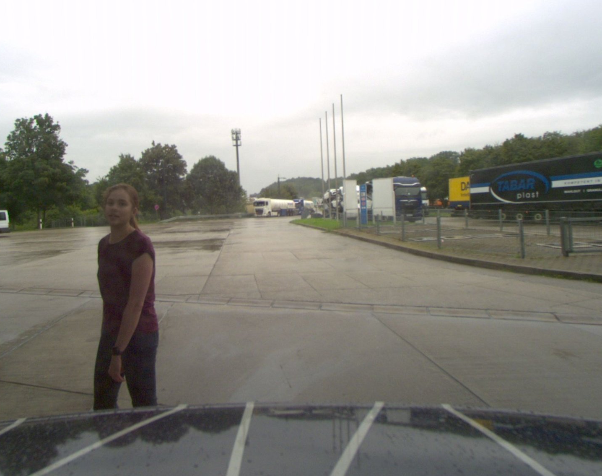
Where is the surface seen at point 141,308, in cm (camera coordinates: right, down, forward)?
(-81, 36, 186)

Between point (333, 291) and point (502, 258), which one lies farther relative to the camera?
point (502, 258)

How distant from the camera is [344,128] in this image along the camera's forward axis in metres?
29.1

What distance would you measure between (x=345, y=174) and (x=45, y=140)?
3341 centimetres

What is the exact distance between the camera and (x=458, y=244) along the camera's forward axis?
13.5 m

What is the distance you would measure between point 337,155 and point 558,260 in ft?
76.5

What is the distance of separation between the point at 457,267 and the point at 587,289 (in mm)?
2900

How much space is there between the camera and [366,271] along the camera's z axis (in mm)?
9861

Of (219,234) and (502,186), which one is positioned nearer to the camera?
(219,234)

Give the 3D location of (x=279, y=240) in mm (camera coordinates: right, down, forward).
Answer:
(-1228, 83, 19115)

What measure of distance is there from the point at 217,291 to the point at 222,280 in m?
1.27

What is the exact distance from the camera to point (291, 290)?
25.3ft

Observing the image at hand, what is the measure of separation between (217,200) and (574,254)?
5772cm

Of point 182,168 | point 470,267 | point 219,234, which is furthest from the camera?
point 182,168

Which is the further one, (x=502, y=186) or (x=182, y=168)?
(x=182, y=168)

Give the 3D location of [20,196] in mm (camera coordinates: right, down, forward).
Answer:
(-30536, -4433, 37343)

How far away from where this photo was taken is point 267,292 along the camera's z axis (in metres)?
7.53

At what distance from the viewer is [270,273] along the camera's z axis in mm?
9628

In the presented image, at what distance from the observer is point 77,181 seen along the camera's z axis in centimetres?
4091

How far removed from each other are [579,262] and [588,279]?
6.05 feet

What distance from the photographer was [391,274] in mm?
9478

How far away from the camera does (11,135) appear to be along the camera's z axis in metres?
37.8

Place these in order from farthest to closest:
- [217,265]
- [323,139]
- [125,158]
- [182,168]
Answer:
[182,168], [125,158], [323,139], [217,265]
